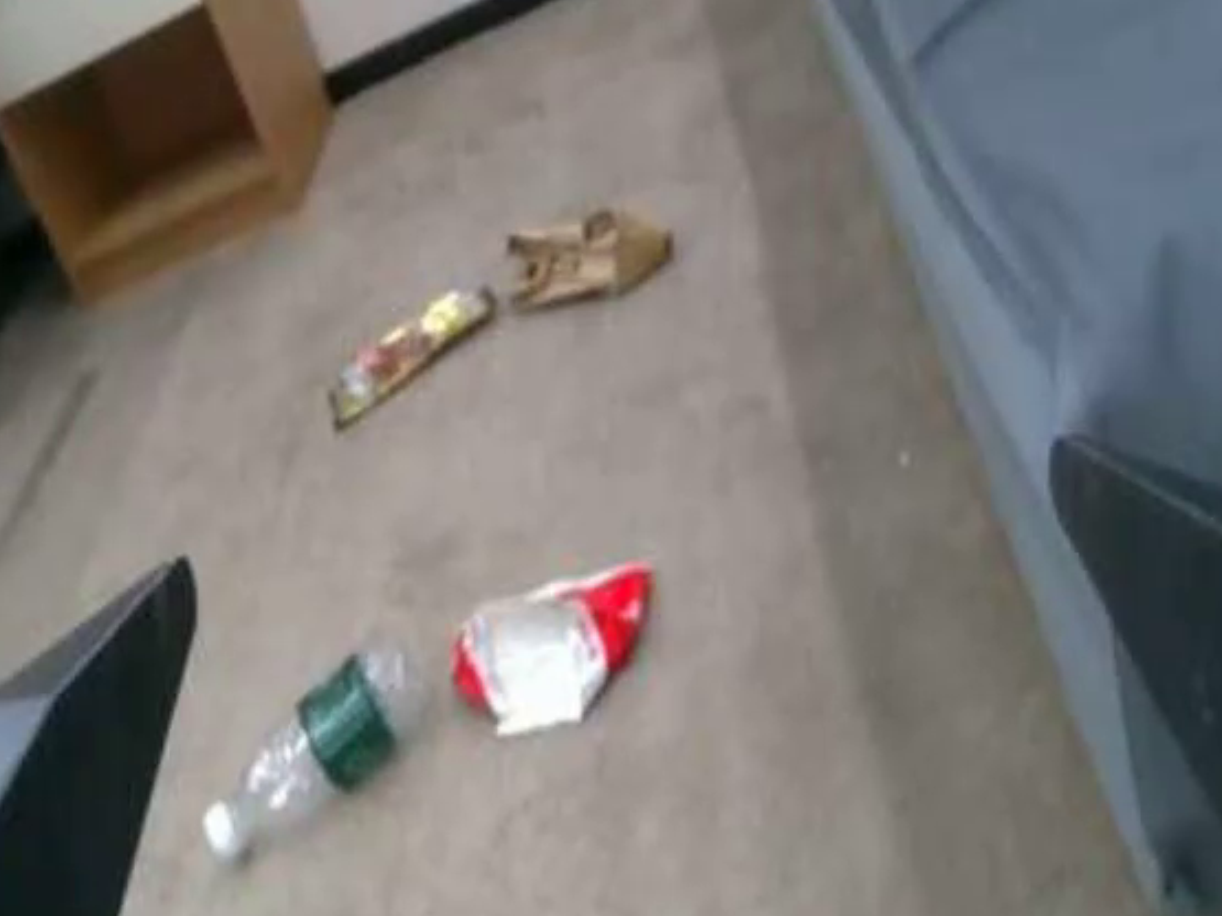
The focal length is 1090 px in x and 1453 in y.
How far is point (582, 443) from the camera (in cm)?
99.5
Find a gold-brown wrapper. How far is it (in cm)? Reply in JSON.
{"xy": [408, 353], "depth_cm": 120.3}
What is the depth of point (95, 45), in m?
1.563
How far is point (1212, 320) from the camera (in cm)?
36.8
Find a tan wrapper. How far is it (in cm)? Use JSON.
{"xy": [586, 258], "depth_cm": 114.7}
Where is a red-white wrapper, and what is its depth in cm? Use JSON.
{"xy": [553, 652], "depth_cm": 79.7}
